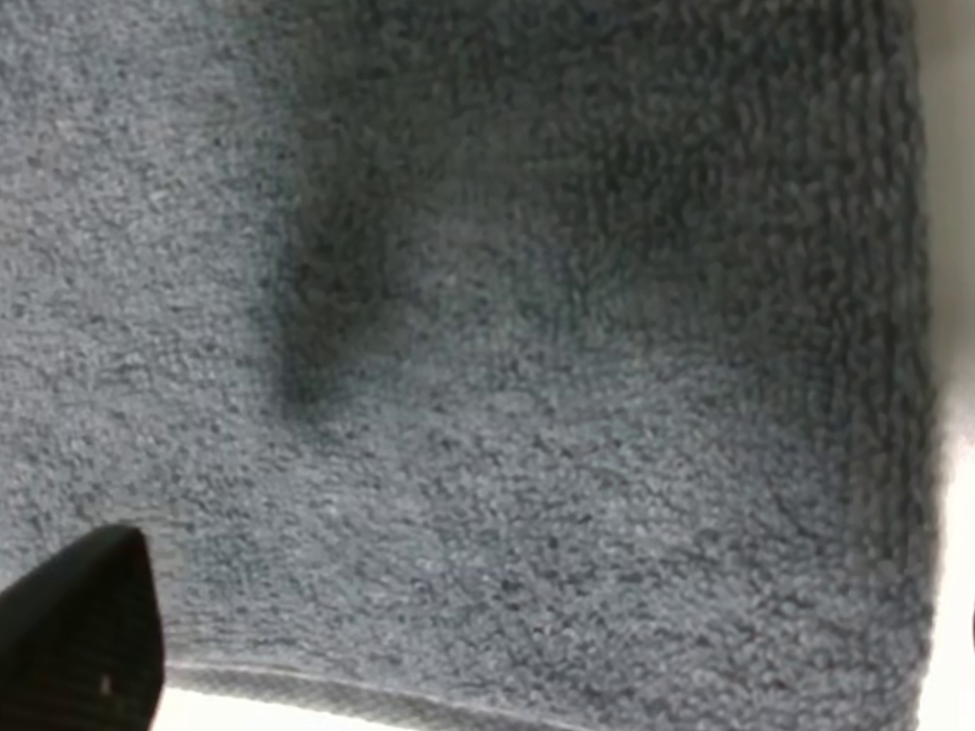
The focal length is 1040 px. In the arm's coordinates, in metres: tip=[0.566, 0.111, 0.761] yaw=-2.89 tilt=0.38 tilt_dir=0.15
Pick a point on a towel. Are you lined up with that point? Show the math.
Towel: at (486, 350)
Going straight down, the gripper lands at: (593, 534)
Offset right in the picture ≈ -0.016 m
Offset up in the picture ≈ 0.023 m
Picture right, in the arm's axes = (cos(yaw), sin(yaw)) = (cos(-2.89), sin(-2.89)) = (-0.969, -0.249)
Picture up, in the arm's axes = (-sin(yaw), cos(yaw)) = (0.249, -0.969)
Move = offset right · picture right + offset up · picture up = -0.016 · (-0.969, -0.249) + 0.023 · (0.249, -0.969) = (0.021, -0.018) m
New position = tip + move = (0.566, 0.111) + (0.021, -0.018) = (0.587, 0.093) m
Distance to move = √(0.021² + (-0.018)²) = 0.028 m
Lined up (within 0.02 m)? 0.028 ≥ 0.02, so no
